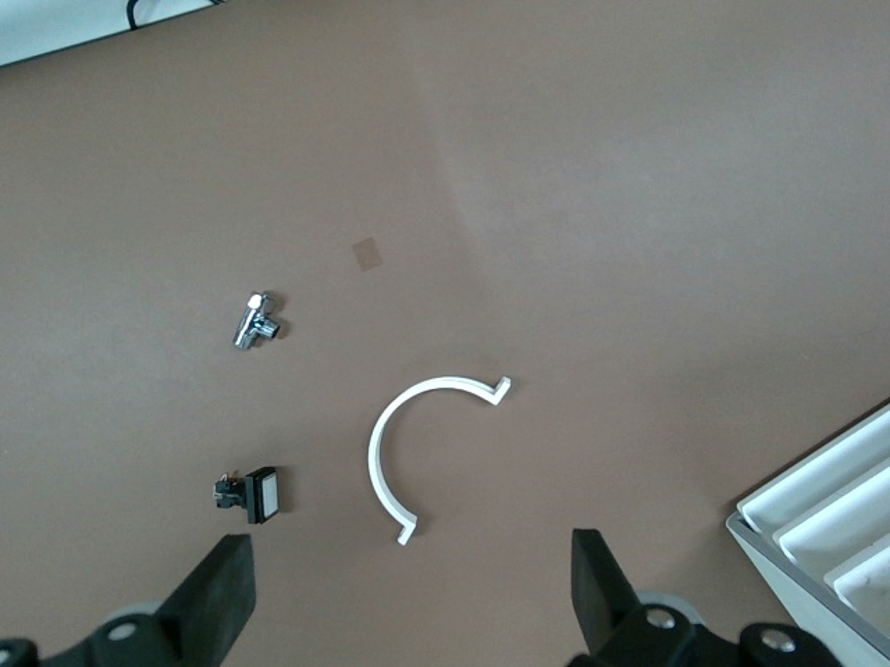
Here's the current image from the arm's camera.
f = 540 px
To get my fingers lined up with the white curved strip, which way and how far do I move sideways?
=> Something like 5.3 centimeters to the right.
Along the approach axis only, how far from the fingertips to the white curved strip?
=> 36.9 centimeters.
